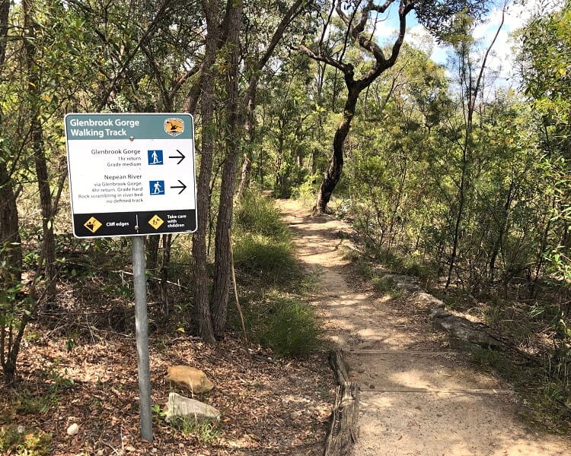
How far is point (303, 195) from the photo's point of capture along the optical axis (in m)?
16.2

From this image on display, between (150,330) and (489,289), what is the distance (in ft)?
18.0

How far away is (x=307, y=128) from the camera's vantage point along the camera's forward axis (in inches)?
690

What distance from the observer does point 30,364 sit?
10.7 ft

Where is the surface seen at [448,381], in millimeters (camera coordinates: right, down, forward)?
(1683, 1589, 4363)

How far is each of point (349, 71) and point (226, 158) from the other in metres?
7.59

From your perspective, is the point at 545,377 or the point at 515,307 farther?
the point at 515,307

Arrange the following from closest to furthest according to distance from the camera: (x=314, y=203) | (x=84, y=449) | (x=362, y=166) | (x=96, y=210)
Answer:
(x=96, y=210)
(x=84, y=449)
(x=362, y=166)
(x=314, y=203)

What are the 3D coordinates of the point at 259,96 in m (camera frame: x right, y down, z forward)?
(-0.56, -2.91, 9.30)

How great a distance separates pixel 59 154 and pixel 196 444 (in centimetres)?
252

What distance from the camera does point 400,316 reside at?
251 inches

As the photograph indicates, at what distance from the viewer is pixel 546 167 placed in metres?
3.90

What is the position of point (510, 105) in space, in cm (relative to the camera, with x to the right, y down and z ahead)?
(541, -296, 1012)

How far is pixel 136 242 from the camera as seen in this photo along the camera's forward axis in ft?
7.47

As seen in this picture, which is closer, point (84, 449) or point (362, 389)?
point (84, 449)

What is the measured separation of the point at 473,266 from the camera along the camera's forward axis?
23.9 ft

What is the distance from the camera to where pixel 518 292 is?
700 cm

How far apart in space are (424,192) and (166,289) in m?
5.59

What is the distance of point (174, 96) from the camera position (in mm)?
4555

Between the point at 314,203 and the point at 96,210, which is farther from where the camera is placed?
the point at 314,203

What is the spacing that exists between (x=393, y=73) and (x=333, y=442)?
22.1m

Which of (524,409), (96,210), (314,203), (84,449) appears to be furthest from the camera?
(314,203)

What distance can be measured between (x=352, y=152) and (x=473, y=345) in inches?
289
